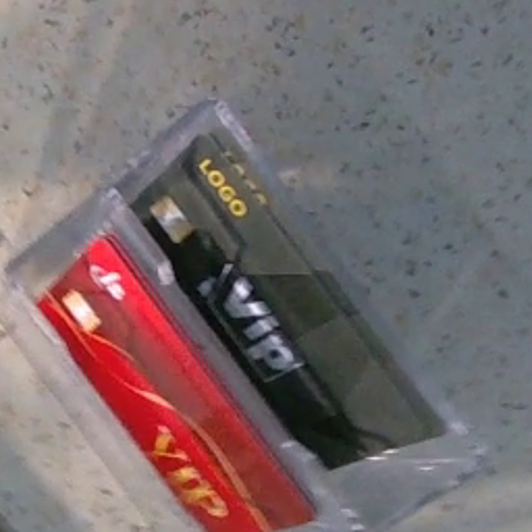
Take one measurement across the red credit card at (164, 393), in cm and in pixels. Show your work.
Physical size ≈ 8.4 cm
Edge pixels: (71, 267), (266, 531)
Apparent size = sqrt((266 - 71)^2 + (531 - 267)^2) = 328 px
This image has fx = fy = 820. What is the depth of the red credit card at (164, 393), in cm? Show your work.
Depth = focal length * physical size / apparent size = 820 * 8.4 / 328 = 21.0 cm
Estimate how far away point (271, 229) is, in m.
0.183
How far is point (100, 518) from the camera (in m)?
0.245
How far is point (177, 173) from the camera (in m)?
0.189
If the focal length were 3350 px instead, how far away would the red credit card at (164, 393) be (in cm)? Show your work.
Depth = focal length * physical size / apparent size = 3350 * 8.4 / 328 = 85.8 cm
